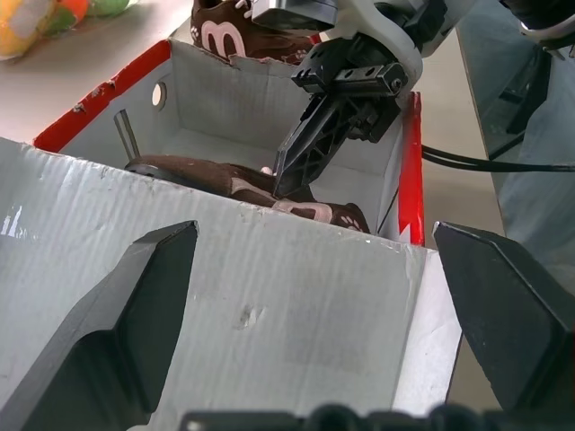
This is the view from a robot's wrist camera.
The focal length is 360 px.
Query: Straight-line distance, pixel 254,77 to pixel 313,114 in centimetres?
Result: 9.2
Query: What's the camera depth reading for pixel 215,167 in centimetres?
Result: 17.9
Query: Can you see whether pixel 133,364 or pixel 313,114 is farther from the camera?
Result: pixel 313,114
Query: Camera distance of pixel 190,48 in centimetres?
Result: 27.1
